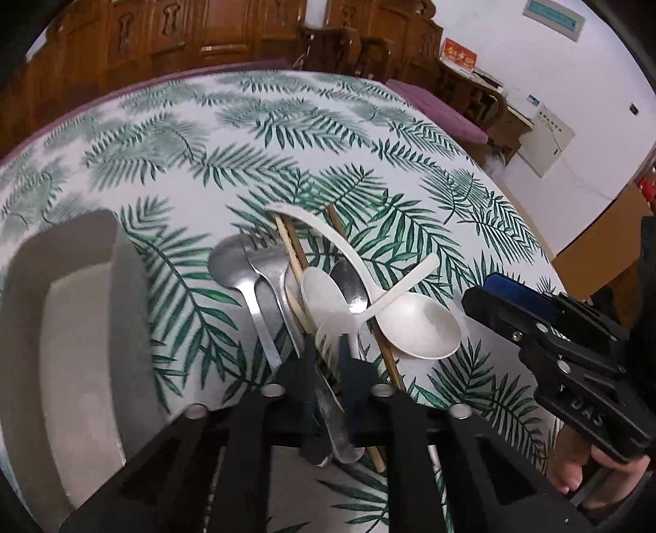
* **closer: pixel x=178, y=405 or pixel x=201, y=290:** pixel x=178, y=405
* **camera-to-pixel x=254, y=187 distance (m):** 0.21
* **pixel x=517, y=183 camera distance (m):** 1.25
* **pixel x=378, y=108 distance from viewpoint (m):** 0.38
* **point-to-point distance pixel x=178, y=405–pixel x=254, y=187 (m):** 0.18
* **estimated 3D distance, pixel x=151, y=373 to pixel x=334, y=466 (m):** 0.12
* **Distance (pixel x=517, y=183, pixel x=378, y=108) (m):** 1.50
